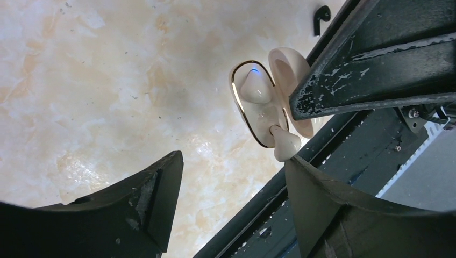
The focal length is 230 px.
Question for the scene: gripper goes 300 mm ahead in its facing direction — is the black earbud still beyond it?
A: No
B: Yes
Answer:
A
Give me the side offset to the black earbud, measured from the fingertips.
A: right 101 mm
B: left 101 mm
Answer:
A
